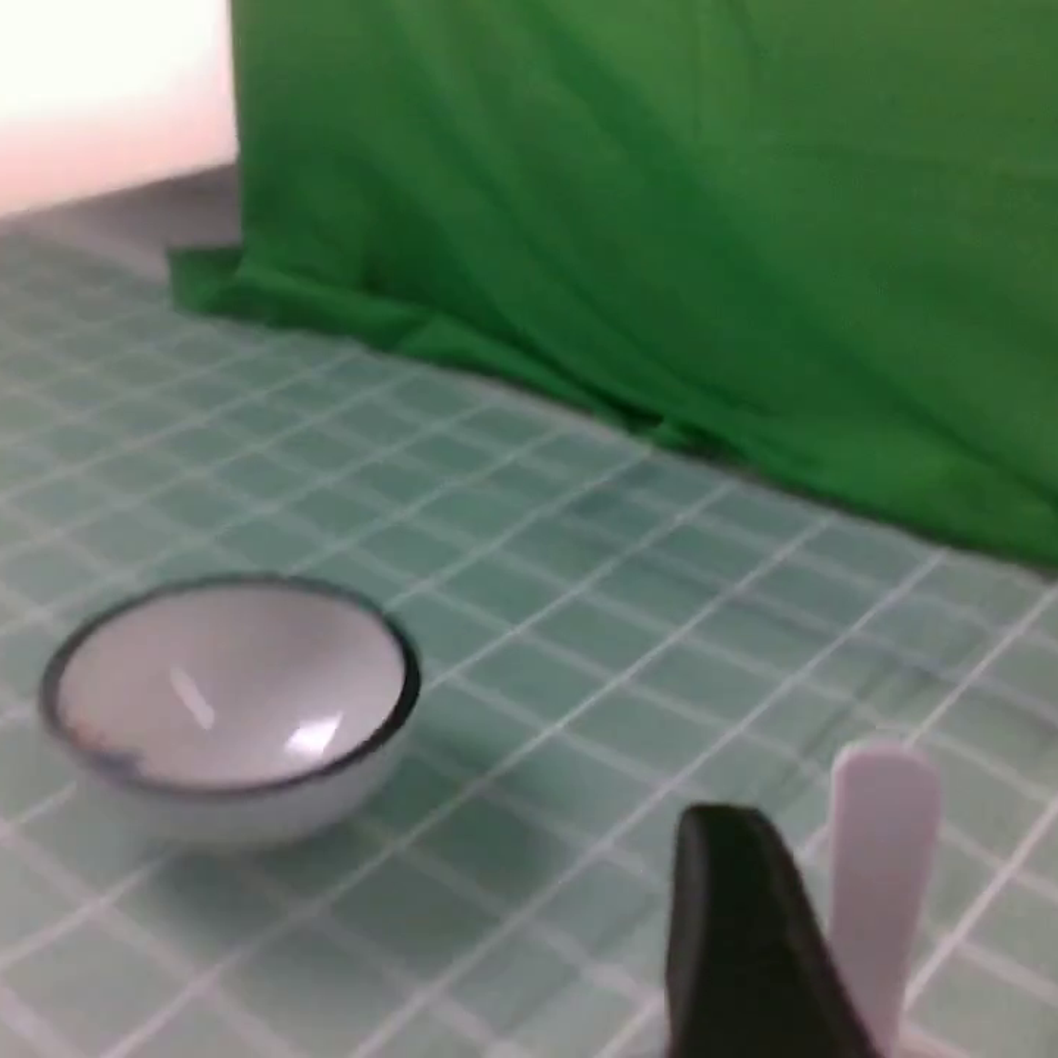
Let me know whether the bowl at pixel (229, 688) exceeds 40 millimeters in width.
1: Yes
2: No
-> 1
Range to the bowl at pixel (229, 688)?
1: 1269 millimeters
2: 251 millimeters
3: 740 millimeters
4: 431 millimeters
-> 4
